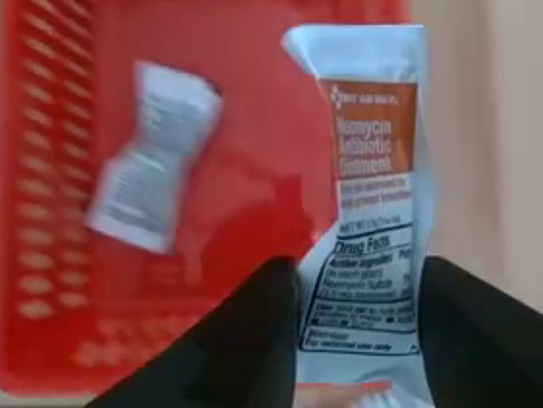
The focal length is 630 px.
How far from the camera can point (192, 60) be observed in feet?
0.747

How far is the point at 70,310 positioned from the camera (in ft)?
0.671

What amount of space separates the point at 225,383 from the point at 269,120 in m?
0.171

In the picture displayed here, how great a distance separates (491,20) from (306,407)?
16.1 cm

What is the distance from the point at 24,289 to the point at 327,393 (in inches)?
4.29

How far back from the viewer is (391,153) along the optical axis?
103 mm

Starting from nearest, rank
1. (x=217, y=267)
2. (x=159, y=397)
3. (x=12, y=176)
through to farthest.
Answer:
(x=159, y=397), (x=12, y=176), (x=217, y=267)

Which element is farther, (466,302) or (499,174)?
(499,174)

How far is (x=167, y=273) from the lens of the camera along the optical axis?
0.224 m

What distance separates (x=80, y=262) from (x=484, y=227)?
14.5cm

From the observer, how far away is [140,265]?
0.734 ft

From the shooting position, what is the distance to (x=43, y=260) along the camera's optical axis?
19.0cm

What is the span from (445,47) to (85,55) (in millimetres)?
132

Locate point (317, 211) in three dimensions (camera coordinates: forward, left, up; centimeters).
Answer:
(22.8, -1.7, -0.3)

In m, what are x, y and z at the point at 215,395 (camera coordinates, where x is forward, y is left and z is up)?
(0.061, 0.005, -0.018)

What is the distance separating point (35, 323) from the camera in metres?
0.183

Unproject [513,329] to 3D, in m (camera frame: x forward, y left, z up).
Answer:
(0.076, -0.030, -0.015)

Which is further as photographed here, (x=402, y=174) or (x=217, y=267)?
(x=217, y=267)

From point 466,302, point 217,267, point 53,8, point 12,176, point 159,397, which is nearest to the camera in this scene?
point 159,397

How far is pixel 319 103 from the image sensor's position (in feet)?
0.751

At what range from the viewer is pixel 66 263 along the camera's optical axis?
0.669ft

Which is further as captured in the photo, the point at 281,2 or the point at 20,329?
the point at 281,2
